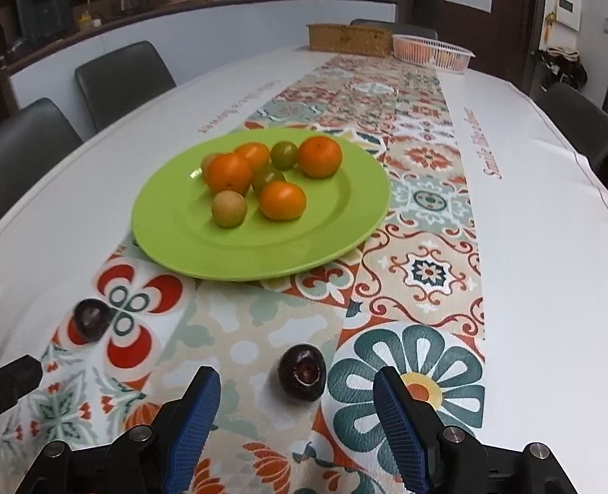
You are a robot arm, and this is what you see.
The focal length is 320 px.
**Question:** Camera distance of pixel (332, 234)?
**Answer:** About 21.6 centimetres.

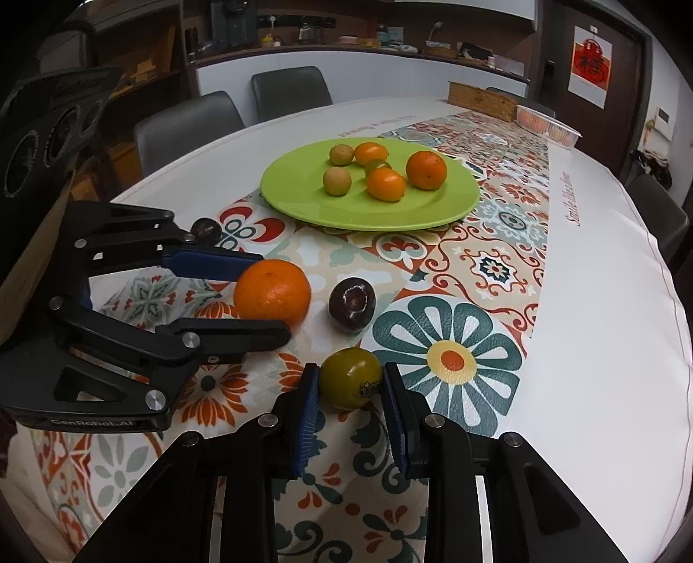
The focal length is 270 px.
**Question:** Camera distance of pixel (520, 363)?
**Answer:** About 13.3 centimetres.

